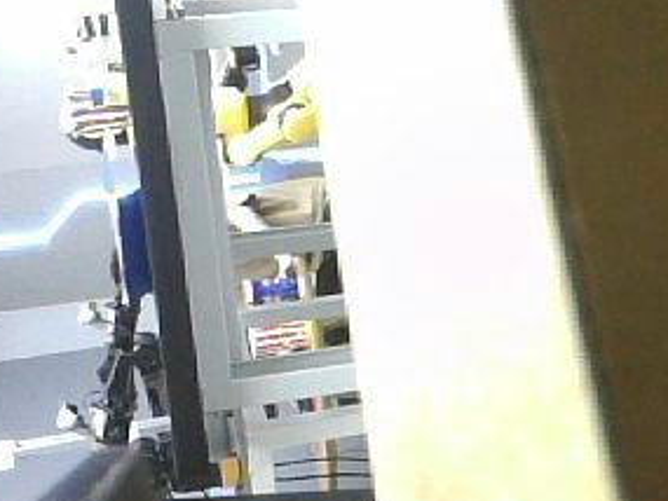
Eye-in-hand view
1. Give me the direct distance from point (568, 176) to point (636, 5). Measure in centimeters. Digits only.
2
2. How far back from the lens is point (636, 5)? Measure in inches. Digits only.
5
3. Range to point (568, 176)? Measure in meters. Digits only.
0.13
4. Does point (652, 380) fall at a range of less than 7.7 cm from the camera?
no
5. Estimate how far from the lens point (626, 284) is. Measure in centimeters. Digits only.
13
